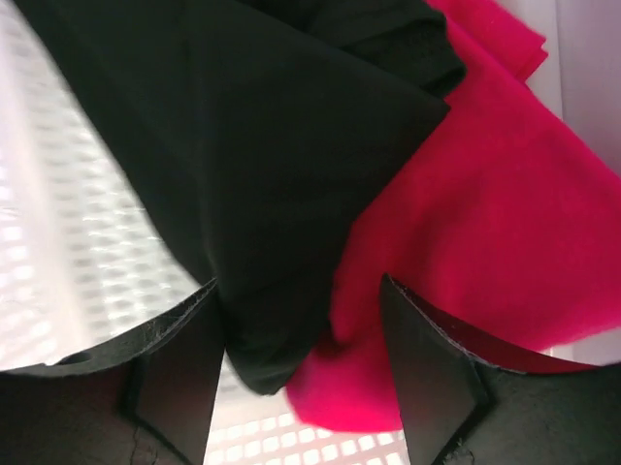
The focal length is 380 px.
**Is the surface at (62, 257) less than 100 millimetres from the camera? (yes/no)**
no

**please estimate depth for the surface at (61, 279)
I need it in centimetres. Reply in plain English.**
Relative to the camera, the surface at (61, 279) sits at a depth of 21.9 centimetres.

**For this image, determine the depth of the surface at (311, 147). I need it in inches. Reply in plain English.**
The surface at (311, 147) sits 5.0 inches from the camera.

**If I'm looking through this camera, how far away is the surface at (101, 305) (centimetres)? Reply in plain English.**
In this image, the depth of the surface at (101, 305) is roughly 22.3 centimetres.

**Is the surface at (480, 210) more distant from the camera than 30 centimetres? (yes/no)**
no

